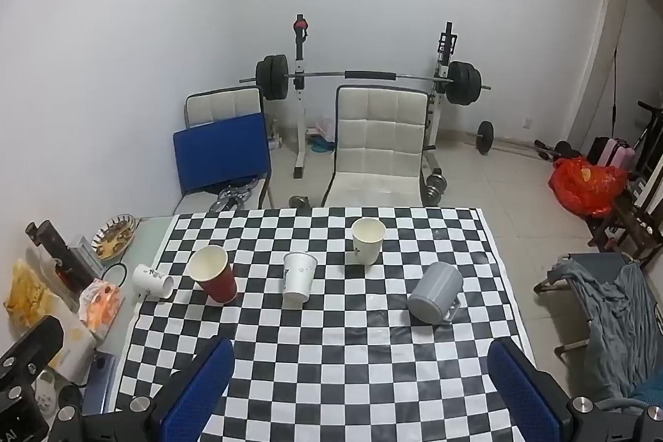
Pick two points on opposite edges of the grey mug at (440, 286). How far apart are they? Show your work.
Actual span ~ 12.5 cm
Edge pixels: (423, 321), (452, 266)
Span in the image = sqrt((452 - 423)**2 + (321 - 266)**2) = 62 px
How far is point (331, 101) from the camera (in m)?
2.18
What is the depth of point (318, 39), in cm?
180.6
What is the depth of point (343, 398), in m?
0.50
